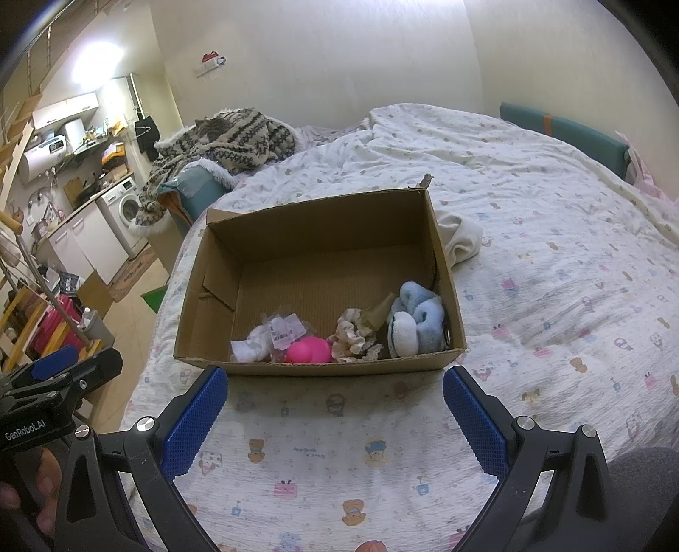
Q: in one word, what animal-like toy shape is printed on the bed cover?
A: bear
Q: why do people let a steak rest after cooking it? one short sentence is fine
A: resting helps the meat hold onto its juices when you cut it.
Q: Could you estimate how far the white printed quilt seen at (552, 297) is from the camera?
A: 268 mm
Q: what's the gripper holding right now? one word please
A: nothing
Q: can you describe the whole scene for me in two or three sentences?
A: an open cardboard box sits on a bed with a white printed cover, and it has a few small things inside, including a bright pink rounded item and something fluffy and blue. a pair of black gripper jaws with blue pads reaches in from the bottom of the view. off to the left there's a kitchen area with white cabinets and a washing machine.
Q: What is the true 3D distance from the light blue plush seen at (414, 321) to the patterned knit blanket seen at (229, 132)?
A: 955 mm
